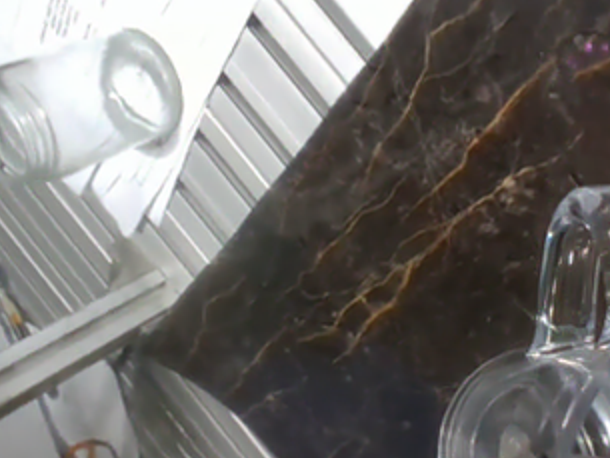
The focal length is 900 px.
<question>What's the distance from my viewpoint to the spot at (x=367, y=241)?
Options: 116.2 centimetres | 48.7 centimetres | 179.6 centimetres | 75.2 centimetres</question>
<answer>48.7 centimetres</answer>
<question>What's the distance from my viewpoint to the spot at (x=561, y=3)?
Options: 75.2 centimetres | 154.1 centimetres | 36.7 centimetres</question>
<answer>36.7 centimetres</answer>
<question>What's the distance from my viewpoint to the spot at (x=193, y=183)?
Options: 57.3 centimetres | 33.5 centimetres | 98.0 centimetres</question>
<answer>57.3 centimetres</answer>
<question>What's the distance from my viewpoint to the spot at (x=387, y=31)?
Options: 61.1 centimetres | 43.3 centimetres</question>
<answer>43.3 centimetres</answer>
<question>What's the distance from my viewpoint to the spot at (x=309, y=221)?
Options: 51.1 centimetres | 24.5 centimetres</question>
<answer>51.1 centimetres</answer>
<question>What's the distance from my viewpoint to the spot at (x=151, y=169)?
Options: 28.0 centimetres | 59.3 centimetres | 125.6 centimetres</question>
<answer>59.3 centimetres</answer>
<question>From the viewpoint of this shot, is the spot at (x=399, y=397) under 70 centimetres away?
Options: No | Yes</question>
<answer>Yes</answer>
